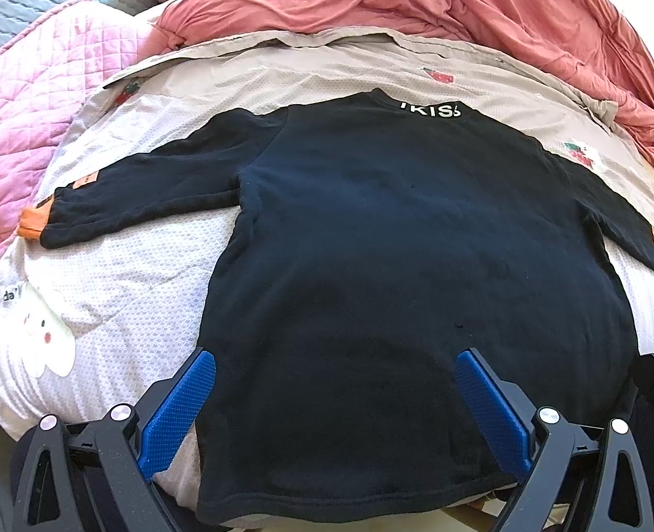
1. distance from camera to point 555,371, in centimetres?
approximately 17.6 cm
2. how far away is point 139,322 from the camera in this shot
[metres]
approximately 0.198 m
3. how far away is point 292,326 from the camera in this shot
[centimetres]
approximately 19.0 cm
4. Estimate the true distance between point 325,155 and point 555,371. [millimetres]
approximately 291 mm
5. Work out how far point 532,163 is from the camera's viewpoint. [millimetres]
approximately 302 mm
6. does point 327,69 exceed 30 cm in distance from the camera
yes
